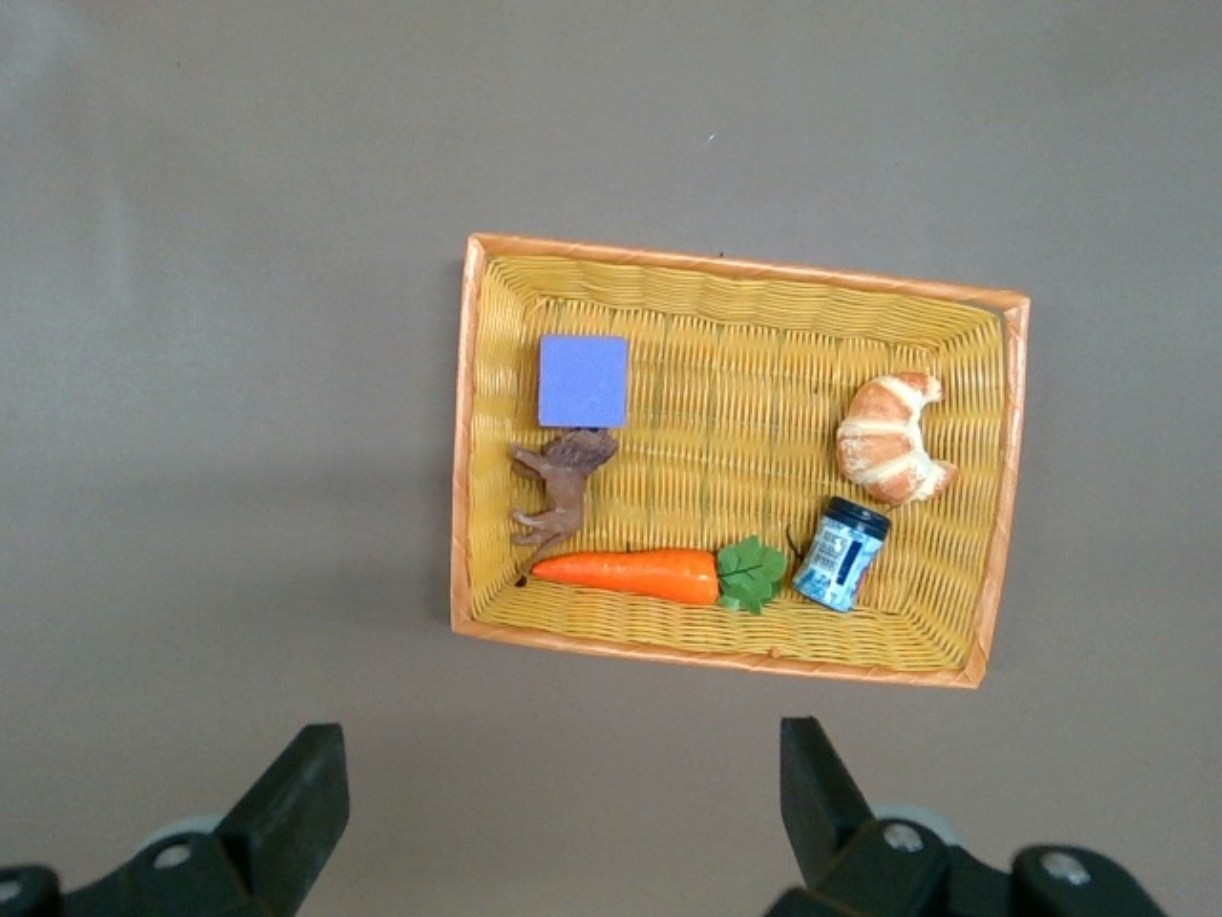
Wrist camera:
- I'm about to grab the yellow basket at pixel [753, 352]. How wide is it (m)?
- 0.395 meters
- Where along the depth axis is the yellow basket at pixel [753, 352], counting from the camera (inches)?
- 22.4 inches
